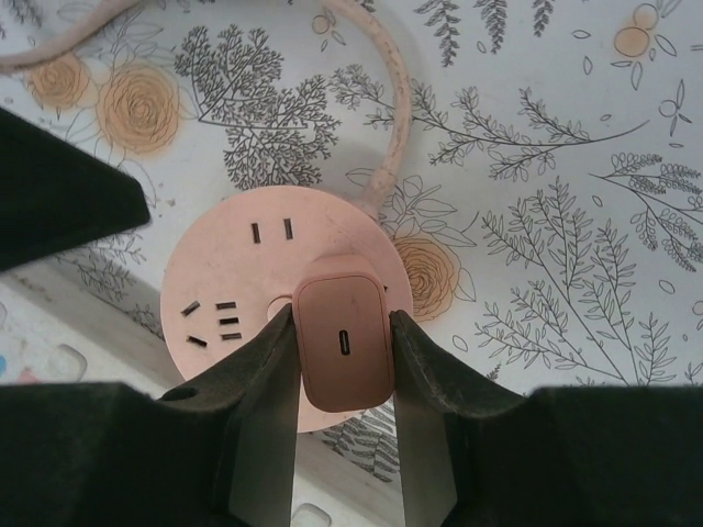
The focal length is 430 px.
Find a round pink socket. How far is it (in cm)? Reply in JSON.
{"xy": [243, 257], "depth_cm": 16.6}
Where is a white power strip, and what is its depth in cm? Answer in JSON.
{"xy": [59, 332], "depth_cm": 18.5}
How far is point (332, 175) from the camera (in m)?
0.19
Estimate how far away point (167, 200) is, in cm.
20.2
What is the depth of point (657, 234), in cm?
18.0
